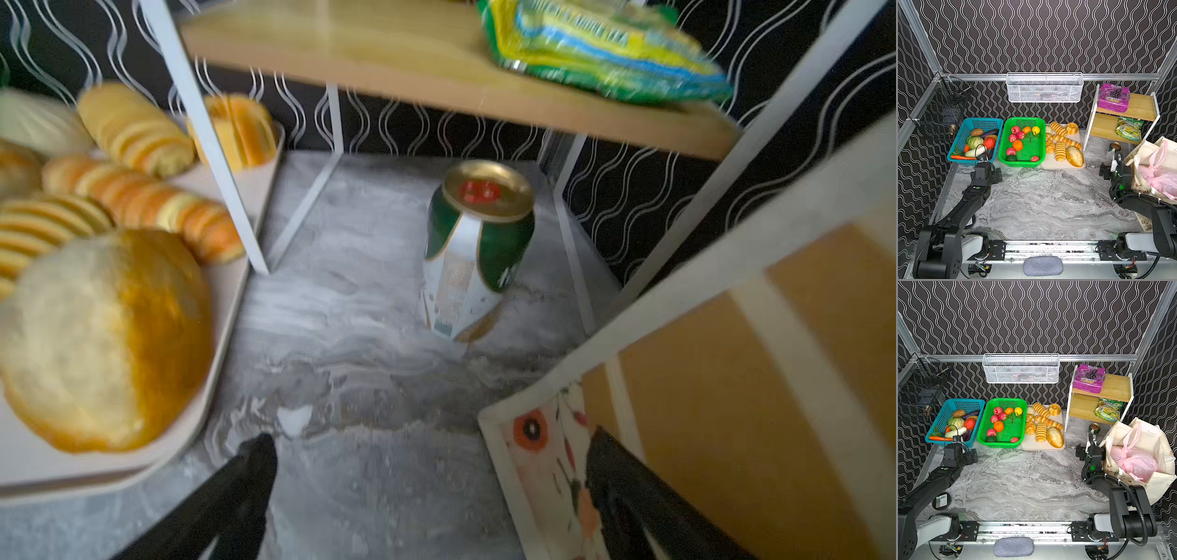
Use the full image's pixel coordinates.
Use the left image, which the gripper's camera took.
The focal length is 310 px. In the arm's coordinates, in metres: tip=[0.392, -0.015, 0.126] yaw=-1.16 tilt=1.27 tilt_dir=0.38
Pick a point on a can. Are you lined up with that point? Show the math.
Can: at (476, 248)
Going straight down, the gripper lands at: (406, 524)
Gap right in the image ~ 0.028 m
Gap up in the image ~ 0.099 m
Image right, in the arm's axes = (cos(yaw), sin(yaw)) = (cos(-1.16), sin(-1.16)) = (0.399, -0.917)
Image up, in the arm's axes = (-sin(yaw), cos(yaw)) = (0.917, 0.399)
Move = gap right * image right + gap up * image up = 0.028 * (0.399, -0.917) + 0.099 * (0.917, 0.399) = (0.102, 0.014) m
Target = tip + move = (0.392, -0.015) + (0.102, 0.014) = (0.494, -0.001) m
Distance to move = sqrt(0.102**2 + 0.014**2) = 0.103 m
Lined up (within 0.02 m)? 0.103 >= 0.02, so no
